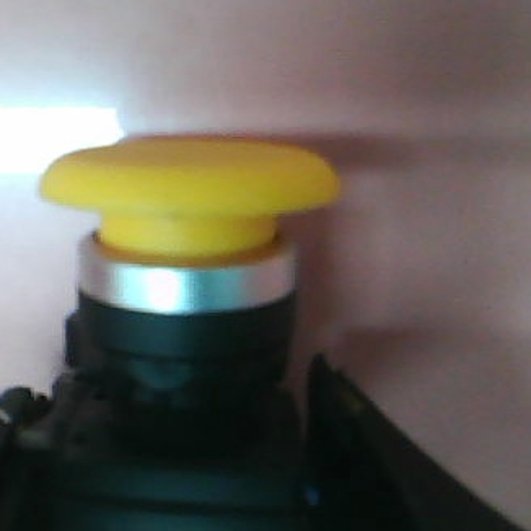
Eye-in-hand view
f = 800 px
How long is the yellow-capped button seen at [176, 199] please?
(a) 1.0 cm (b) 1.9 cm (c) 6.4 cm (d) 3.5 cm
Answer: (d) 3.5 cm
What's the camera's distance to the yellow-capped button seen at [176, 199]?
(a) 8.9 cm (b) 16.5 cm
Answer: (a) 8.9 cm
